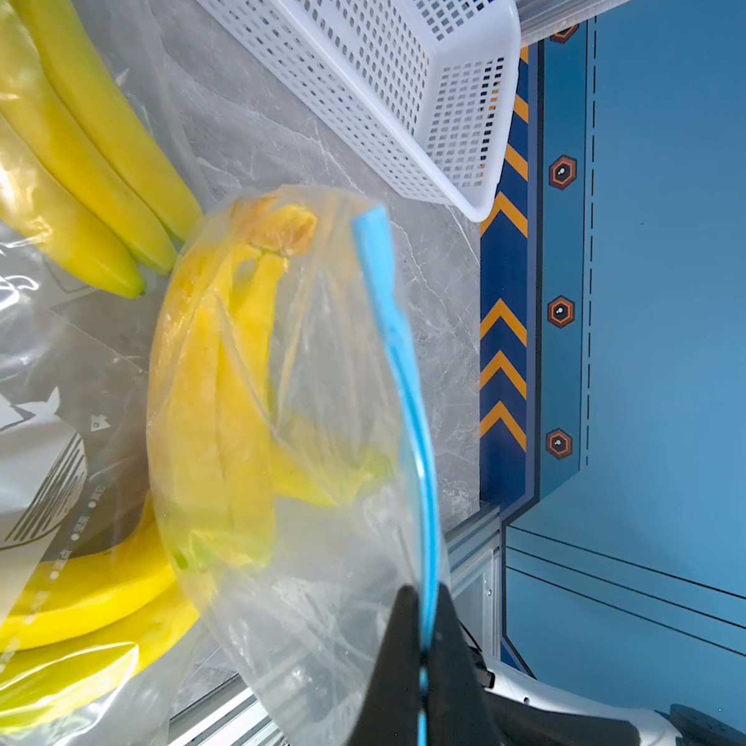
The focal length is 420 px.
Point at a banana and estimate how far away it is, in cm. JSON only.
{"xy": [77, 71], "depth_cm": 23.8}
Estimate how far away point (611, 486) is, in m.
0.634
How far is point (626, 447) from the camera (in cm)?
61.7
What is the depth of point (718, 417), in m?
0.544
